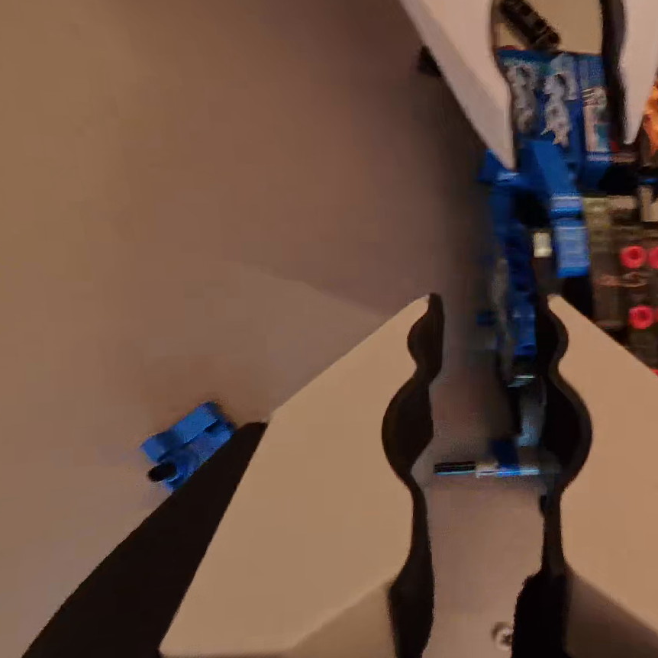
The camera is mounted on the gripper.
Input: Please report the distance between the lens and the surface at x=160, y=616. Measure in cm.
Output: 7.1 centimetres, roughly.
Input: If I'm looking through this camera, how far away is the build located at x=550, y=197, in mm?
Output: I'd say 152 millimetres.
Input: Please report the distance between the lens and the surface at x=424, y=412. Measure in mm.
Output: I'd estimate 105 millimetres.
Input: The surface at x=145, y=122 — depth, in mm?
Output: Roughly 254 millimetres.
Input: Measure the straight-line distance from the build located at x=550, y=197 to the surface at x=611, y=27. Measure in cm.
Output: Roughly 4.7 centimetres.
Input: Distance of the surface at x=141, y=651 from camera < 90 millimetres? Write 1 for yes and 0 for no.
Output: 1
